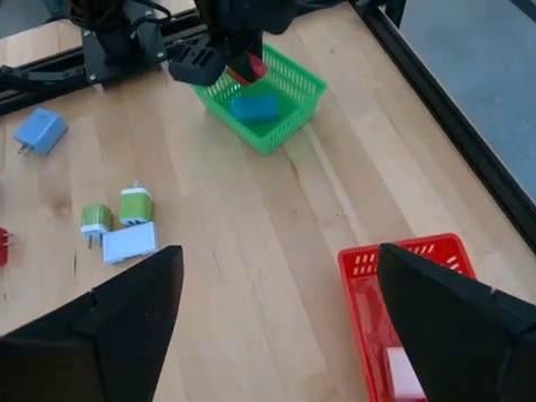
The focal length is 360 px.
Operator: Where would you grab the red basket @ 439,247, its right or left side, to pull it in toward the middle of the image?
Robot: Left.
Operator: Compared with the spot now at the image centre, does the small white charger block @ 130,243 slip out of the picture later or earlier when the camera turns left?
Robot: Later.
